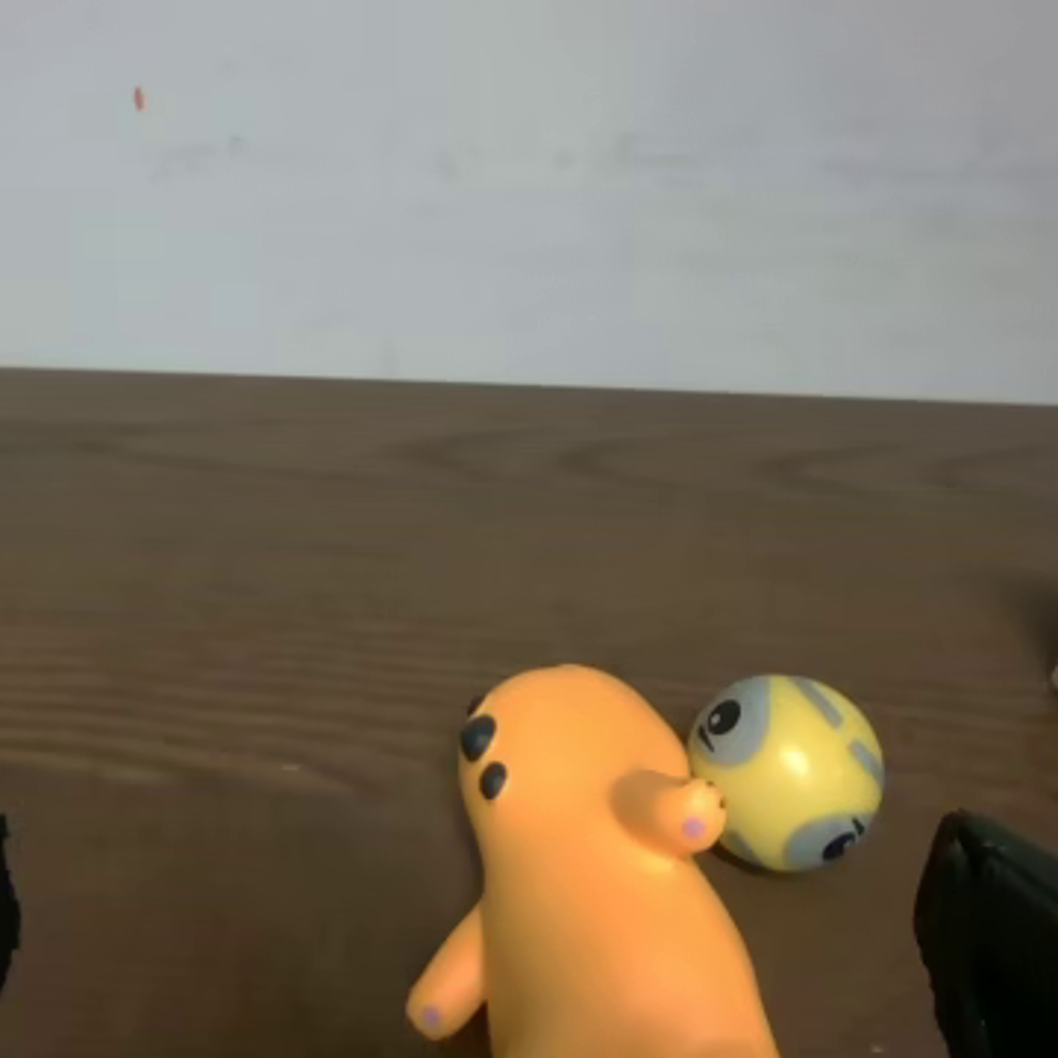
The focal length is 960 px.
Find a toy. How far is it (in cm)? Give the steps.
Position in the image: (783, 739)
Opposite edges: (753, 678), (829, 860)
Span in pixels = √((829 − 753)² + (860 − 678)²) = 197 px
Physical span ≈ 5.7 cm
Distance = focal length × physical span / span in pixels = 960 × 5.7 / 197 = 27.8 cm
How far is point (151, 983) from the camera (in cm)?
25.9
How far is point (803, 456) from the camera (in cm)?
53.7
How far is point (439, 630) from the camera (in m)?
0.396
